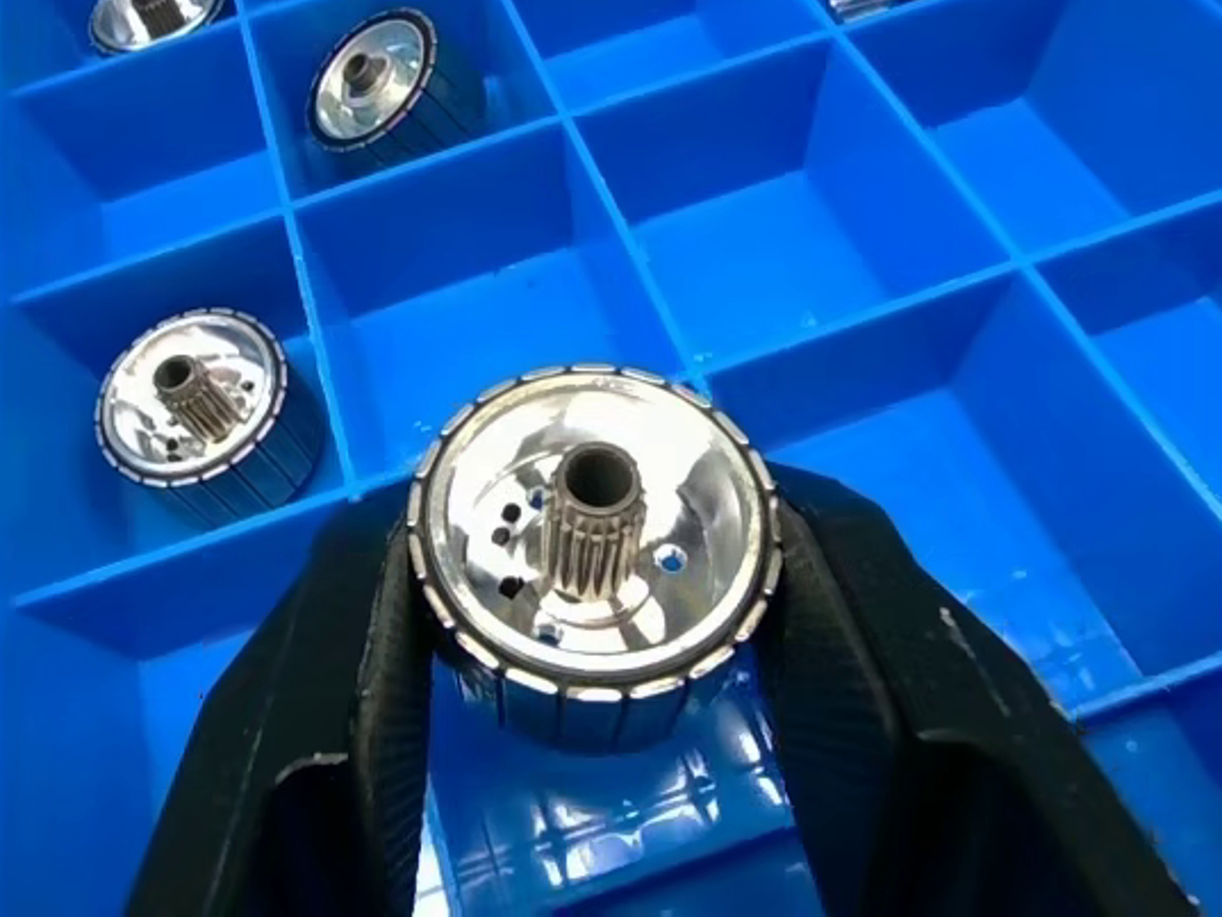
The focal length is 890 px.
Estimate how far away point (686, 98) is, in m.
0.15
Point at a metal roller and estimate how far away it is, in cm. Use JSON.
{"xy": [592, 513], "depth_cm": 8.2}
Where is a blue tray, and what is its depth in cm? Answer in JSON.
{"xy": [895, 160], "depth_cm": 14.3}
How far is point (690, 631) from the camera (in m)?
0.08
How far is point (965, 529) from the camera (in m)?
0.13
